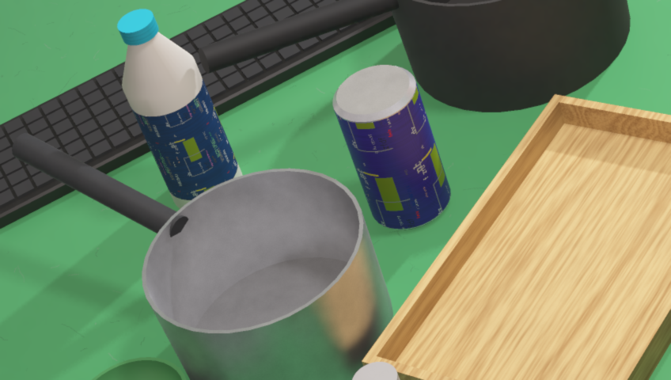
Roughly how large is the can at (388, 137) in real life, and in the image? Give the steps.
Real span ≈ 13.3 cm
Edge pixels: (365, 68), (418, 226)
Span in pixels = √((418 - 365)² + (226 - 68)²) = 167 px
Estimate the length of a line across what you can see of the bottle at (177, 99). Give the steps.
Real span ≈ 6.2 cm
Edge pixels: (136, 118), (206, 87)
Span in pixels = √((206 - 136)² + (118 - 87)²) = 77 px
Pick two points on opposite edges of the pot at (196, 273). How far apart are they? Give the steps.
Real span ≈ 14.3 cm
Edge pixels: (184, 369), (208, 190)
Span in pixels = √((208 - 184)² + (369 - 190)²) = 181 px
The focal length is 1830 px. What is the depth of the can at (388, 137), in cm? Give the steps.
Distance from the camera = focal length × real span / span in pixels = 1830 × 13.3 / 167 = 145.7 cm
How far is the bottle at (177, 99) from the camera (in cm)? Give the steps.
Distance from the camera = focal length × real span / span in pixels = 1830 × 6.2 / 77 = 147.4 cm
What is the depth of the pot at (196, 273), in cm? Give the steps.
Distance from the camera = focal length × real span / span in pixels = 1830 × 14.3 / 181 = 144.6 cm
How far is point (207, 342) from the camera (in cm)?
129.4
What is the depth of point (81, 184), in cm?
143.5
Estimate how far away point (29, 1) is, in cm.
186.7
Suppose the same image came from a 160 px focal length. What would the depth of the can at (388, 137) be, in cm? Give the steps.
Distance from the camera = focal length × real span / span in pixels = 160 × 13.3 / 167 = 12.7 cm
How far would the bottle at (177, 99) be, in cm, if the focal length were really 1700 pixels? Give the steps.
Distance from the camera = focal length × real span / span in pixels = 1700 × 6.2 / 77 = 136.9 cm
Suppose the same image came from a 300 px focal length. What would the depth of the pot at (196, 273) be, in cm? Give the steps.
Distance from the camera = focal length × real span / span in pixels = 300 × 14.3 / 181 = 23.7 cm
